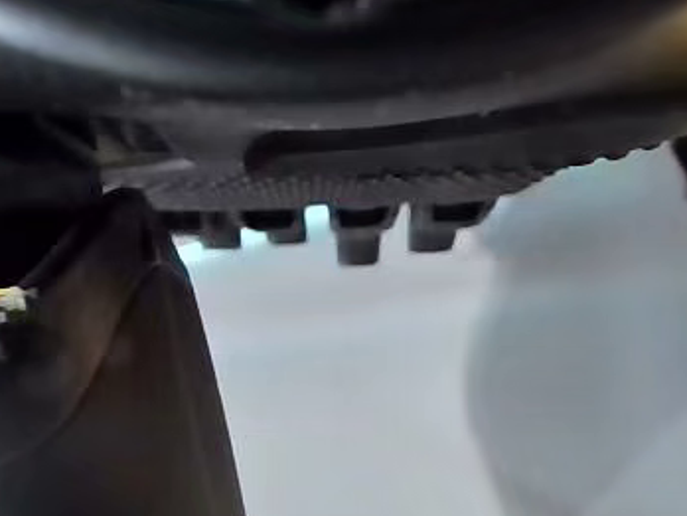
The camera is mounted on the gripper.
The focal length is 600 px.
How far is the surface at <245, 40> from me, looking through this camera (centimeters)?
The distance from the camera to the surface at <245, 40> is 6.1 centimetres.
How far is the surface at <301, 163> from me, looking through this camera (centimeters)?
The distance from the camera to the surface at <301, 163> is 8.2 centimetres.
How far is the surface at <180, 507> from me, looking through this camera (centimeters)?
The distance from the camera to the surface at <180, 507> is 6.2 centimetres.
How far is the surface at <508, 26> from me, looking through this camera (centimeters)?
The distance from the camera to the surface at <508, 26> is 6.6 centimetres.
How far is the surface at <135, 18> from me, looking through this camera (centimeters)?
The distance from the camera to the surface at <135, 18> is 5.8 centimetres.
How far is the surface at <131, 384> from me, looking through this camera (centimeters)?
The distance from the camera to the surface at <131, 384> is 6.1 centimetres.
